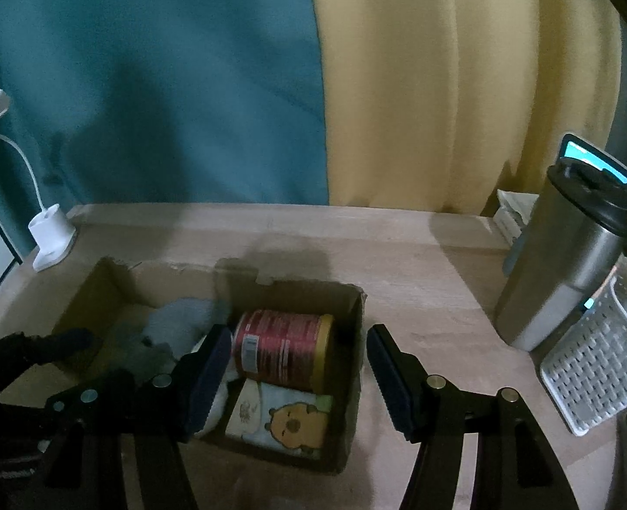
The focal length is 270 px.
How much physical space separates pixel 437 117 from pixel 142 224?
44.5cm

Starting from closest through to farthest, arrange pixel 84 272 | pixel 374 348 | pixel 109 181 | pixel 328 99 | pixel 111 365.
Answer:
1. pixel 374 348
2. pixel 111 365
3. pixel 328 99
4. pixel 84 272
5. pixel 109 181

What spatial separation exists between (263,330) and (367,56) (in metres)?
0.269

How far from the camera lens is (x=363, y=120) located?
273 mm

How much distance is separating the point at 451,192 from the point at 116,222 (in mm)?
547

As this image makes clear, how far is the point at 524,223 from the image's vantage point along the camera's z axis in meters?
0.259

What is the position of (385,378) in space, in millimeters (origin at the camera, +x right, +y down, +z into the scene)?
(27, 46, 91)

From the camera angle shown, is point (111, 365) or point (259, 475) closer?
point (259, 475)

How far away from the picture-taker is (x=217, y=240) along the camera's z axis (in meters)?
0.332

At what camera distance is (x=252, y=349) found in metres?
0.160

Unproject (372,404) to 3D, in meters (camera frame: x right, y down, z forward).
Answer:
(0.046, 0.113, 0.177)

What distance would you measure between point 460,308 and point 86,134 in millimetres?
584

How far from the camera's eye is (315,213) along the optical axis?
0.368m

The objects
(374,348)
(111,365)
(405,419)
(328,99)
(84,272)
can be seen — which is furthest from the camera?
(84,272)

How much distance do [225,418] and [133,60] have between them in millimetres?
404

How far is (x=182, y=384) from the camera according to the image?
2.83 inches

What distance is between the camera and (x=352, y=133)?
0.289 metres

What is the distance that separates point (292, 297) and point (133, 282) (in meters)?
0.167

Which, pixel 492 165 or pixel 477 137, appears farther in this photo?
pixel 492 165

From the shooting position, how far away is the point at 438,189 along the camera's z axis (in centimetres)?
32.7

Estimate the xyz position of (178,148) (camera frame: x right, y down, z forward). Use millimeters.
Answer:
(-190, -152, 324)

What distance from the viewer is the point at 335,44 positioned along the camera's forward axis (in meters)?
0.209

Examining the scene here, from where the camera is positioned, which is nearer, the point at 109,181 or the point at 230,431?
the point at 230,431
